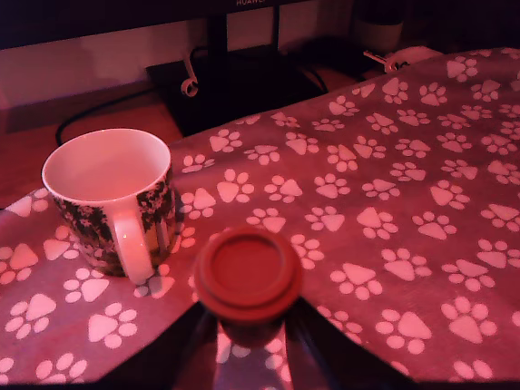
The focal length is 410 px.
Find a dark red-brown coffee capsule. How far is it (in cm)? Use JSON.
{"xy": [249, 271], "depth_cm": 11.1}
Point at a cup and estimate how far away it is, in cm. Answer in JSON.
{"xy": [107, 179], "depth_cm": 31.5}
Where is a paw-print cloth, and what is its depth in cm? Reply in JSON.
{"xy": [387, 174], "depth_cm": 37.7}
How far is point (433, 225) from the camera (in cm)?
32.9
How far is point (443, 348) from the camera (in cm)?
25.3
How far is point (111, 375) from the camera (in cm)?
8.1
